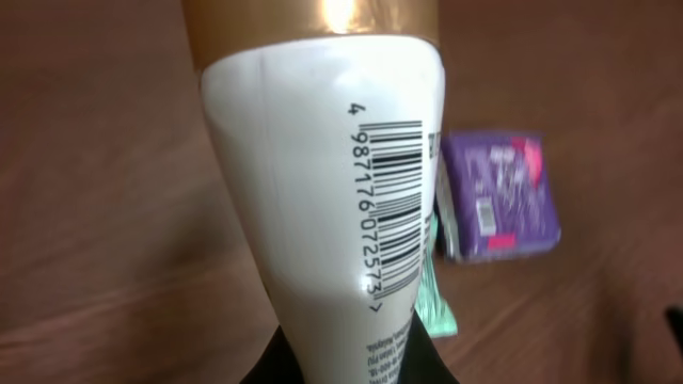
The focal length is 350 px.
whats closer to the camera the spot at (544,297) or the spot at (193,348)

spot at (193,348)

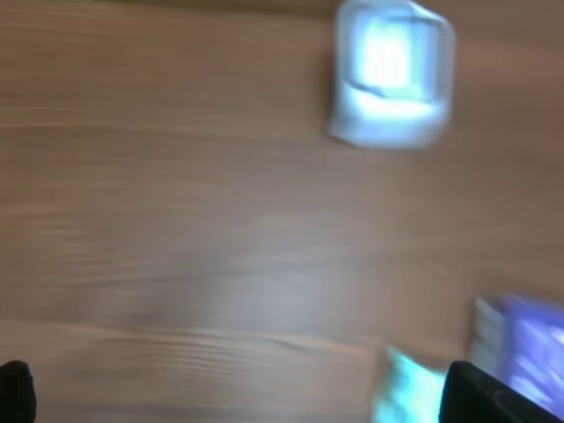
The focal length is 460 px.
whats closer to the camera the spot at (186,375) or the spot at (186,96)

spot at (186,375)

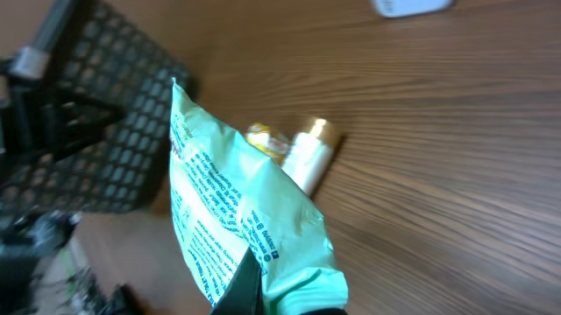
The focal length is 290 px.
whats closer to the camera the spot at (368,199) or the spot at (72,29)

spot at (368,199)

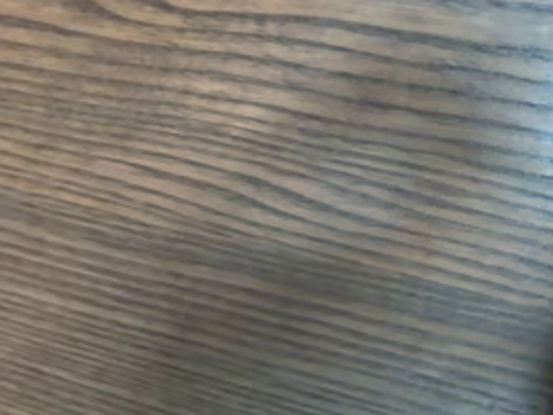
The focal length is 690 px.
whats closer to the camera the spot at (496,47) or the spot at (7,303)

spot at (496,47)

